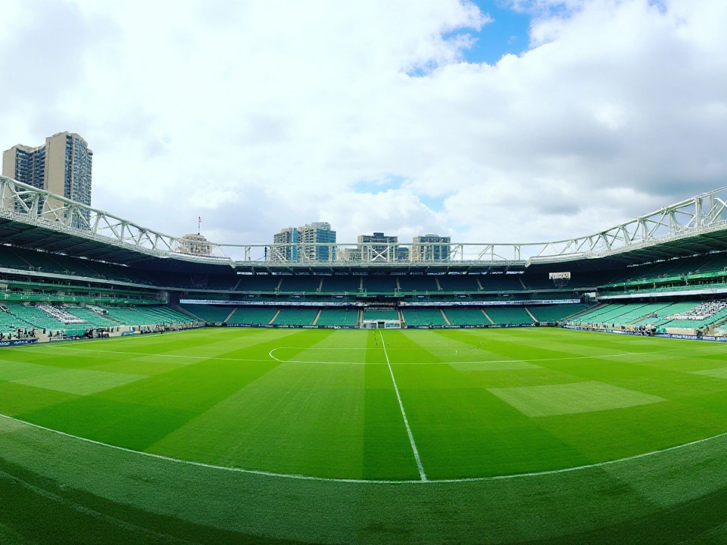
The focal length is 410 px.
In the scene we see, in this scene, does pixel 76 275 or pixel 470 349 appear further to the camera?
pixel 76 275

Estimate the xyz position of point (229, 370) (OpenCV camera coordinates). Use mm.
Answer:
(-7816, 5796, 24689)

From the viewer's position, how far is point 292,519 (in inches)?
287

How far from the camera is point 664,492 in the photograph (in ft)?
25.2

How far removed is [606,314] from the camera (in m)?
63.5

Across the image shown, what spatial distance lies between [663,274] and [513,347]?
41.3m

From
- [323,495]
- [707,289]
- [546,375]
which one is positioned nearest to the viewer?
[323,495]

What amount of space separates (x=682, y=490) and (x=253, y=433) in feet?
34.9

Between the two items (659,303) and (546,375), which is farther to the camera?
(659,303)

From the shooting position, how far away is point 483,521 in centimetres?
700

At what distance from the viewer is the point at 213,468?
31.9ft

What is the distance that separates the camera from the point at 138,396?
1761 cm

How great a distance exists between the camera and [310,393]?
18016 millimetres

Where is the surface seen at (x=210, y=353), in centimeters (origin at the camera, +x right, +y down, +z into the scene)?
(-1206, 647, 3360)

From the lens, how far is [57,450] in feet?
36.4

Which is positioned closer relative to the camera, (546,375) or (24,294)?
(546,375)

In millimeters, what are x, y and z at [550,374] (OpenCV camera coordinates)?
(10332, 5622, 21955)

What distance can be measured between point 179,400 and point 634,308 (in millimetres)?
66684

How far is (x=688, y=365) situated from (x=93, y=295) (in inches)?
2907

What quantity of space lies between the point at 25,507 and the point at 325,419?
305 inches

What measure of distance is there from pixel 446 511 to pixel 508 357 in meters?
23.7

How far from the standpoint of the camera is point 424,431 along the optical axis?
489 inches

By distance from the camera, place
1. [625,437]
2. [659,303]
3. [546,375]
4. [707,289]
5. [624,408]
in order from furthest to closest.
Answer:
[659,303]
[707,289]
[546,375]
[624,408]
[625,437]
